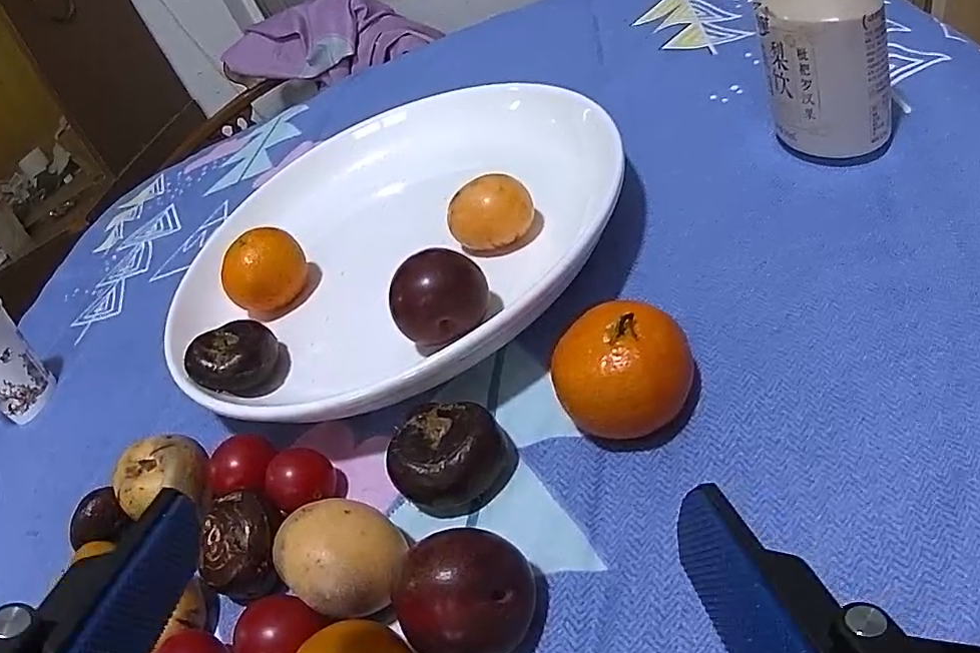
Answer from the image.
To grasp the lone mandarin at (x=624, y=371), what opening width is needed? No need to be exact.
About 44 mm.

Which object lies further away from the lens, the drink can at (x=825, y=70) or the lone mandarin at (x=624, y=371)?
The drink can is more distant.

